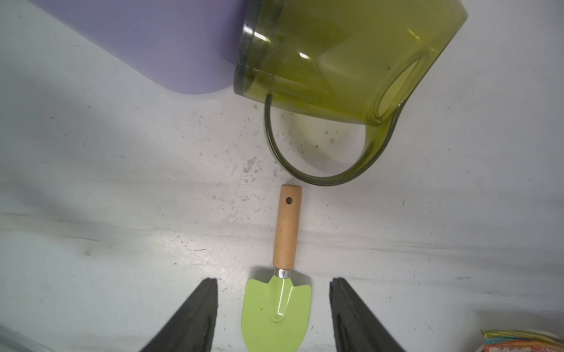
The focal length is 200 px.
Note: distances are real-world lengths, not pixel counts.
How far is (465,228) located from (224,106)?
0.986 ft

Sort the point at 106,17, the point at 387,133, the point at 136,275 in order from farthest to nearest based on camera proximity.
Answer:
the point at 136,275, the point at 387,133, the point at 106,17

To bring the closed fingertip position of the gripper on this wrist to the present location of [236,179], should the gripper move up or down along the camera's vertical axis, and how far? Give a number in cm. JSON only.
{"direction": "up", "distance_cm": 4.8}

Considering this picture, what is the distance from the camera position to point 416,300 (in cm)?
21.9

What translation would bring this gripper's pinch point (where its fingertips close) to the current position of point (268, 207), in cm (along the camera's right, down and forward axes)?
(-0.7, -1.8, 12.6)

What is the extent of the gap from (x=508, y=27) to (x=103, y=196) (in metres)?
0.498

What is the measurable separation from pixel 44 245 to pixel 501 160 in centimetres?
52.2

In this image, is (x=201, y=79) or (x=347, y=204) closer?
(x=201, y=79)

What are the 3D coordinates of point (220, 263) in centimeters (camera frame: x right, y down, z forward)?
(-6.0, 9.1, 22.0)

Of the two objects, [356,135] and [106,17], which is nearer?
[106,17]

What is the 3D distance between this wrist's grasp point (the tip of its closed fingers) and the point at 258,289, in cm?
12.7

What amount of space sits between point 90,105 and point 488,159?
0.456 metres

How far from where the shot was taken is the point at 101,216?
21.9 cm

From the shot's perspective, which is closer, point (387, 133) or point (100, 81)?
point (387, 133)

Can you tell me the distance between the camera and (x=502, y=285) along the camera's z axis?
220 mm

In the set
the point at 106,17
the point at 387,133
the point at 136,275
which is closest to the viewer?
the point at 106,17

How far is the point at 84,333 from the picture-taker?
0.216 meters

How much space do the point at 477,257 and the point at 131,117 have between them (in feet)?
1.367

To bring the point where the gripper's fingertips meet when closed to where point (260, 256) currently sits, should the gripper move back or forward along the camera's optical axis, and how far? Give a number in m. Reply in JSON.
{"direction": "forward", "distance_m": 0.126}

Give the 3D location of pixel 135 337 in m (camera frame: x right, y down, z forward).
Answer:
(-0.152, 0.166, 0.217)

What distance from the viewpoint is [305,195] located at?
222 millimetres

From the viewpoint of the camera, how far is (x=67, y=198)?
0.219 m

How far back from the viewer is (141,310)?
0.714 feet

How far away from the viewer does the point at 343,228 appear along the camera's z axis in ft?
0.726

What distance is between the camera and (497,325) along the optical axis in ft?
0.716

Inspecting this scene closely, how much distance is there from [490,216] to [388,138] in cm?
16.6

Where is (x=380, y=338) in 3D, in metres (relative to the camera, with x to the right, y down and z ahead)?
(0.033, 0.047, 0.061)
